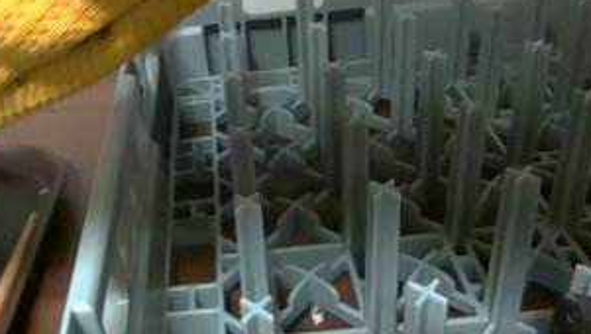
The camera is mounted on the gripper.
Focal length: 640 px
What distance is the spot at x=576, y=213 from the camera at? Answer in a sentence. -> The z-distance from the camera to the spot at x=576, y=213 is 33.1 cm.
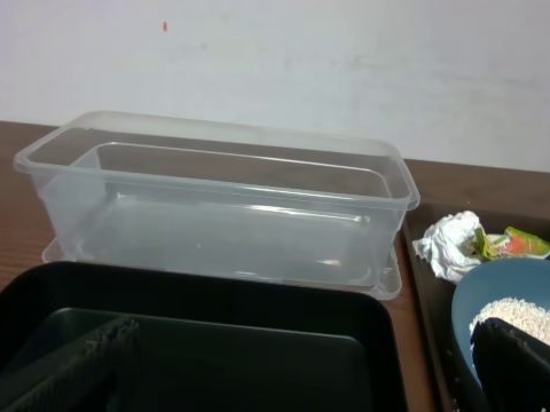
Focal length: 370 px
What distance is the spot at x=422, y=322 from the camera at? Answer in a sentence. -> The z-distance from the camera to the spot at x=422, y=322 is 31.1 cm.
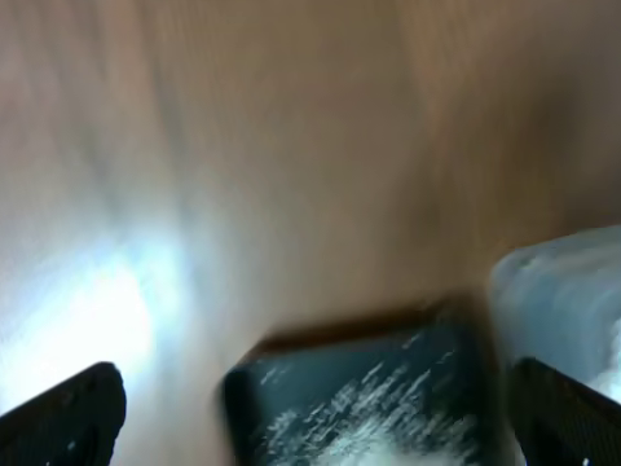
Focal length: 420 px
What distance is the spot at x=303, y=241 from the camera at? Answer in a sentence. -> The z-distance from the camera to the spot at x=303, y=241 is 31.7 cm.
